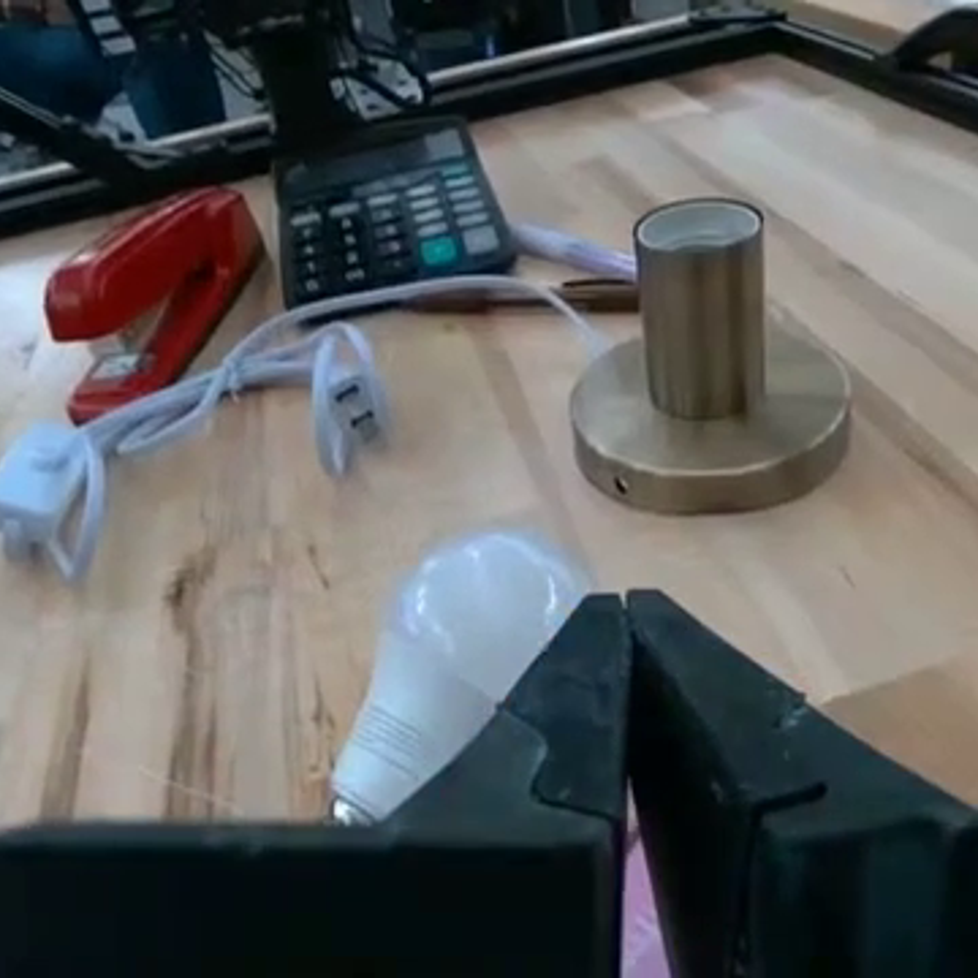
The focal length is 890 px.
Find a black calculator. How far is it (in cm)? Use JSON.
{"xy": [389, 207], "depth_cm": 48.1}
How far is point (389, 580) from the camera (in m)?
0.287
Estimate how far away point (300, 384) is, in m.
0.396
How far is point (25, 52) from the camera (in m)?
2.463
